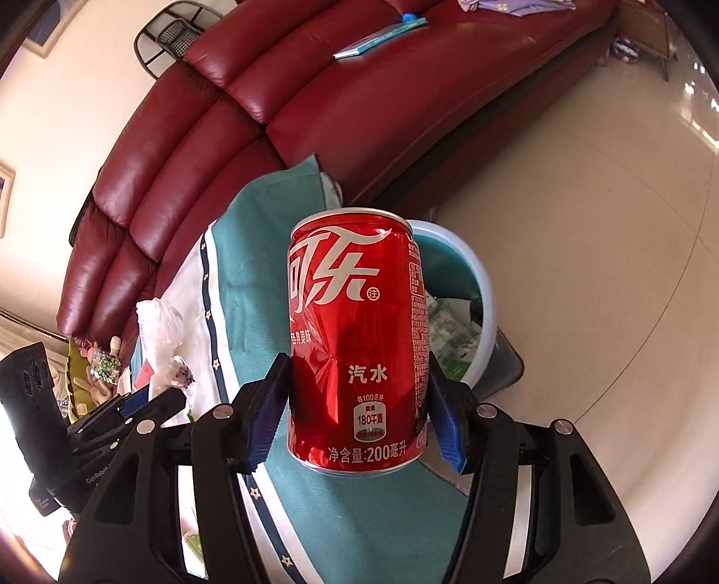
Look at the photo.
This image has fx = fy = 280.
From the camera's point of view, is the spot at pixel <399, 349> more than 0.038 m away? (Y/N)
Y
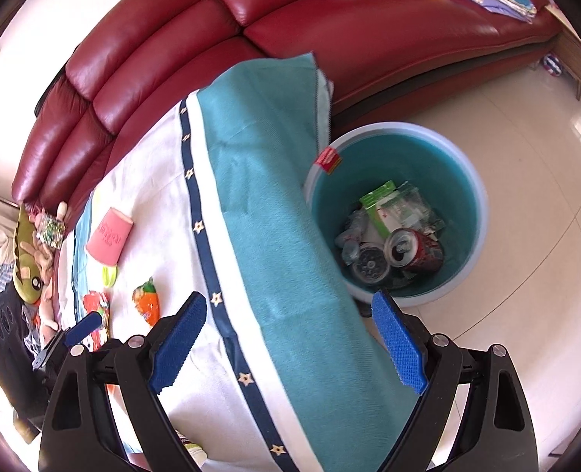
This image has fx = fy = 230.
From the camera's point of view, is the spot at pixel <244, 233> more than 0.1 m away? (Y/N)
Y
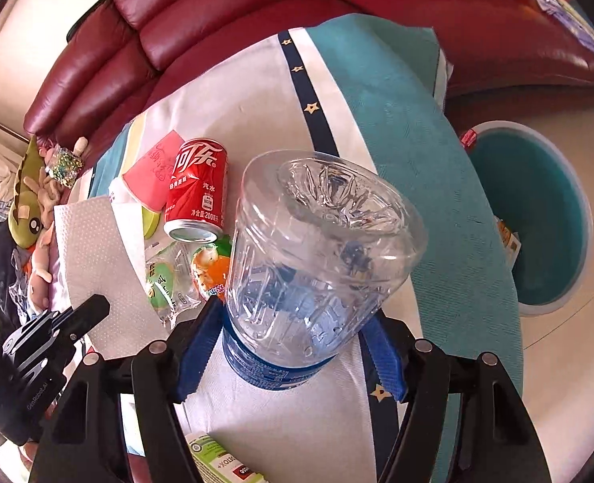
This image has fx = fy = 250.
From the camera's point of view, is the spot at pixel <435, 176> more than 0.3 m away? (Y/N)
N
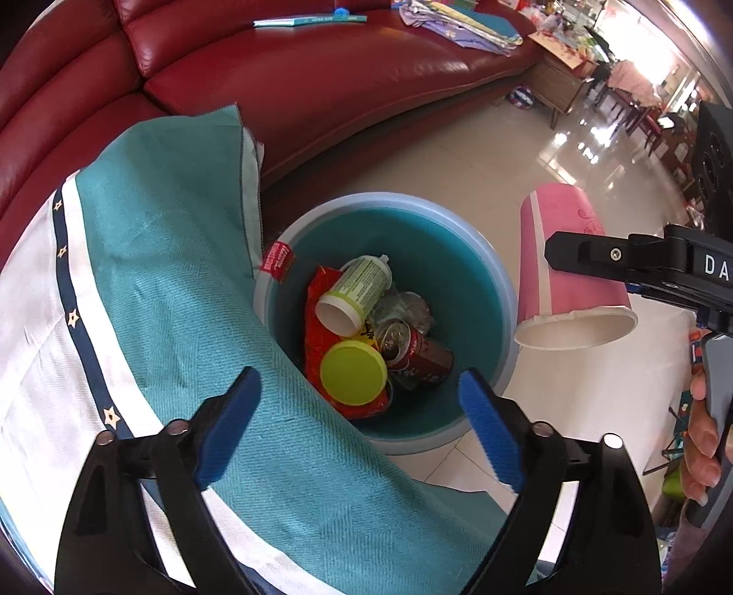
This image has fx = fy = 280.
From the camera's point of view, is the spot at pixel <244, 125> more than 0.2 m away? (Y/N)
Y
